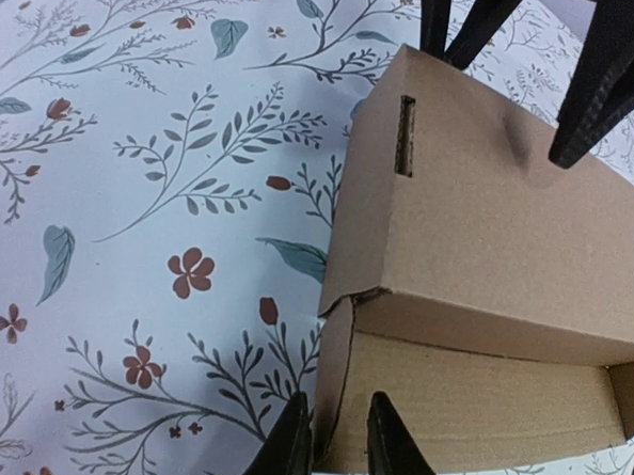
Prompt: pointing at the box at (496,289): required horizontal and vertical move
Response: right: 4.1 cm, up: 3.3 cm

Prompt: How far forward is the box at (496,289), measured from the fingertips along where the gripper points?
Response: 1.1 cm

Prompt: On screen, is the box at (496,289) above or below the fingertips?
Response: above

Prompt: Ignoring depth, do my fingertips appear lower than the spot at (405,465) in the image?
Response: no

